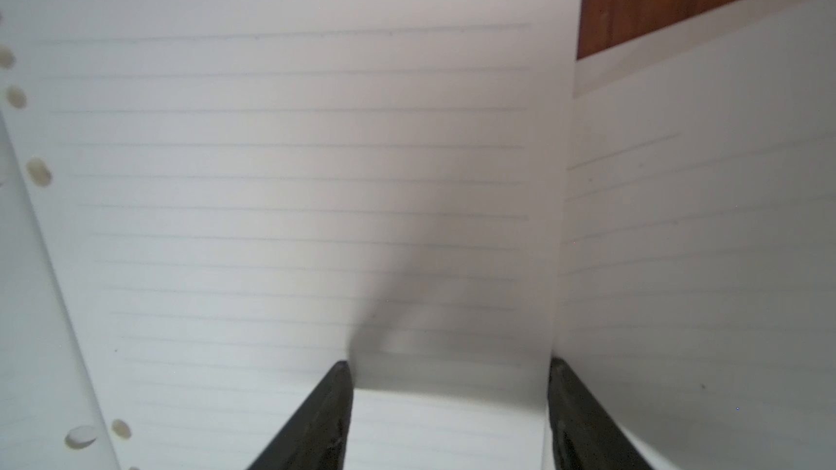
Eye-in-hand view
Input: To increase the gap between the page @ x=747, y=314 and the notebook @ x=322, y=174 by moving only the page @ x=747, y=314, do I sweep it left or right in the image?
Output: right
Input: A person stands in front of the camera, facing it. Which of their hands, left or right, is farther from the page @ x=747, y=314?
Output: right
Input: Suppose the wrist-camera picture is spun 180 degrees. Of the page @ x=747, y=314 or the notebook @ x=322, y=174, which ends up closer to the image's bottom?
Output: the notebook
